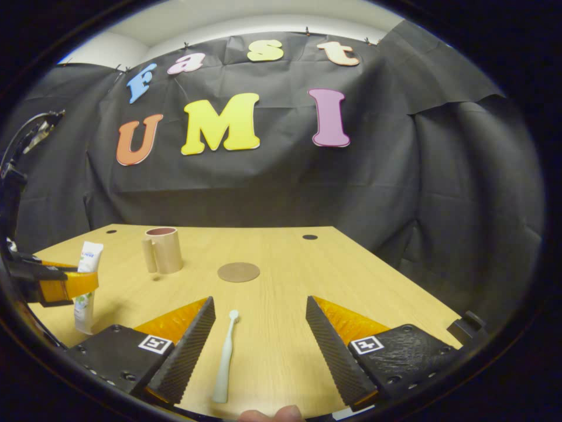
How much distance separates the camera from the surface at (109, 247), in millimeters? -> The depth is 425 millimeters.
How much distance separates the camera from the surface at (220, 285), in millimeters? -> The depth is 316 millimeters.
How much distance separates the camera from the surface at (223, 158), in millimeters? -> The depth is 713 millimeters.
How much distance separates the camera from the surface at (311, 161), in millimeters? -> The depth is 713 millimeters.
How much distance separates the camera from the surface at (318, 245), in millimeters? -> The depth is 557 millimeters.
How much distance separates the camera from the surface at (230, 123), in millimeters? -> The depth is 704 millimeters.
